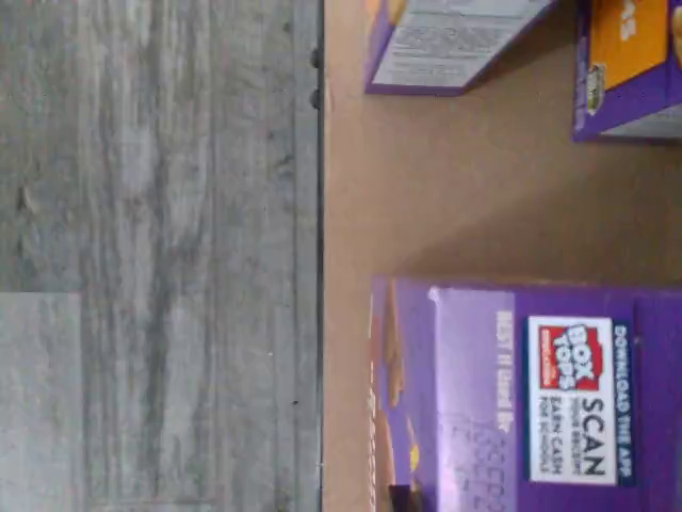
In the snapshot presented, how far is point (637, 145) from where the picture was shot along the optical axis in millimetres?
321

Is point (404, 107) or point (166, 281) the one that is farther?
point (166, 281)

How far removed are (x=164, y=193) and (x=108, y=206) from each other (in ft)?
0.106

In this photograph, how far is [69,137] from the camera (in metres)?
0.367

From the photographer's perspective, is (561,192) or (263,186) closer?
(561,192)

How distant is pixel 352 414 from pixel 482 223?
114 mm

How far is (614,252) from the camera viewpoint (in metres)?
0.323

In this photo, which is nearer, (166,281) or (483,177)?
(483,177)

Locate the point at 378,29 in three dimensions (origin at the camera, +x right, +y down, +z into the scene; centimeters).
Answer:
(1.1, -8.9, 24.2)

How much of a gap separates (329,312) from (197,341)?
0.104 metres

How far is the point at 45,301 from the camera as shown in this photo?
1.213 feet

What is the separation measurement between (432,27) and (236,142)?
0.614 ft

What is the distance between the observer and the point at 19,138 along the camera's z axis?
365mm

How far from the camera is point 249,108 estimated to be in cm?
37.5

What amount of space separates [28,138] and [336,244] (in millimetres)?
192

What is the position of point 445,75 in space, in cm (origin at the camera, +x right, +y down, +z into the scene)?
(4.1, -8.1, 27.3)

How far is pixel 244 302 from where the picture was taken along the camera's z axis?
379 millimetres

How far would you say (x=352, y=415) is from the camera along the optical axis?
0.318m

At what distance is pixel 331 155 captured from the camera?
312 mm

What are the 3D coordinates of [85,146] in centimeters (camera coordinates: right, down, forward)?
(-15.0, -6.9, 36.8)

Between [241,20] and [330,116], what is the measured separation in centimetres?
10.7
